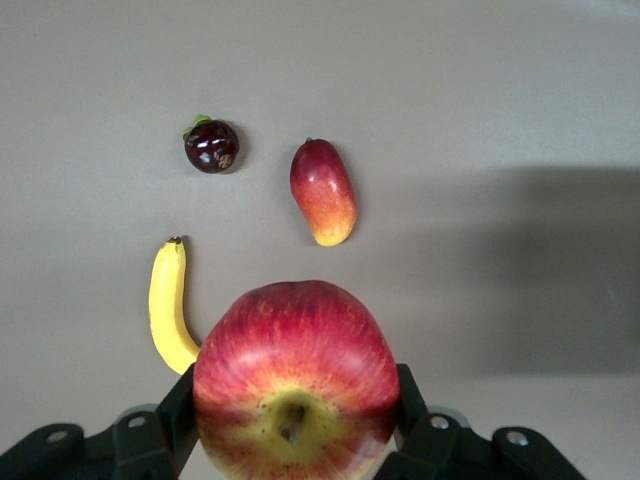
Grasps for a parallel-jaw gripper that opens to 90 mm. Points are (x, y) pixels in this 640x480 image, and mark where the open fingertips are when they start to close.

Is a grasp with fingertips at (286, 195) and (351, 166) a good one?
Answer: Yes

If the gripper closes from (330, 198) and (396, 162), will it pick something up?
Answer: No

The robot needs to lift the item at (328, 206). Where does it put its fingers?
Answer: [[289, 207], [357, 176]]

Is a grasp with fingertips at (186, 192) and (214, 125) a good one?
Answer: No

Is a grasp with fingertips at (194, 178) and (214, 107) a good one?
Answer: Yes

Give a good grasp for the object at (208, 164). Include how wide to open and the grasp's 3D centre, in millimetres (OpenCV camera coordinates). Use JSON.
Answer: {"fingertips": [[203, 181], [220, 111]], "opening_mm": 83, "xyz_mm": [-130, -114, 450]}

